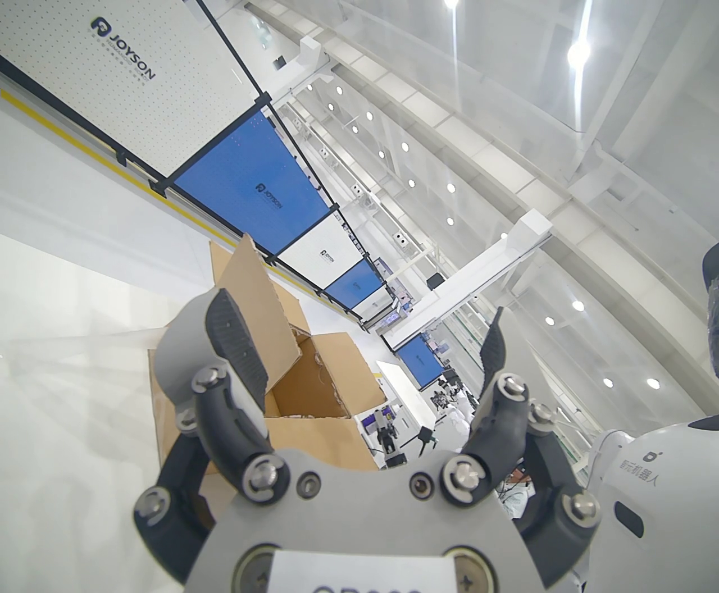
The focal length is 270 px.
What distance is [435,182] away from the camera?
9447 millimetres

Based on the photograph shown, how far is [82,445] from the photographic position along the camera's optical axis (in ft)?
0.942

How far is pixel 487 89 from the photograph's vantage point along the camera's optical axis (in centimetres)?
753.7

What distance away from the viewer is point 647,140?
5315 millimetres

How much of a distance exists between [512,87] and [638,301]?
653.7 cm

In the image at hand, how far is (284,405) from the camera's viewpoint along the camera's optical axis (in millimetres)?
665

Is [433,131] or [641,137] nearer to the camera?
[641,137]

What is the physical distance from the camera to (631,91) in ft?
16.654

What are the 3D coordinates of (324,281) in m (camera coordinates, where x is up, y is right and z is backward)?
(0.271, -0.700, -4.656)

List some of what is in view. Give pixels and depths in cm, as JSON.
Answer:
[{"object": "box", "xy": [314, 387], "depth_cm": 63.1}]

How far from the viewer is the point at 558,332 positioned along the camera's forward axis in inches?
355.82

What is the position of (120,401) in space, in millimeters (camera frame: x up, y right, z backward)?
(-148, -347, -358)

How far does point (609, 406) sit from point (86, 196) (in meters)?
12.419

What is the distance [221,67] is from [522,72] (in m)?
8.284

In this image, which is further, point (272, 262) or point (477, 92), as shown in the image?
point (477, 92)

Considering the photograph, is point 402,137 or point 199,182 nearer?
point 199,182

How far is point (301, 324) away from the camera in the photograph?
27.12 inches

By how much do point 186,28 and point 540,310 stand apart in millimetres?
10653
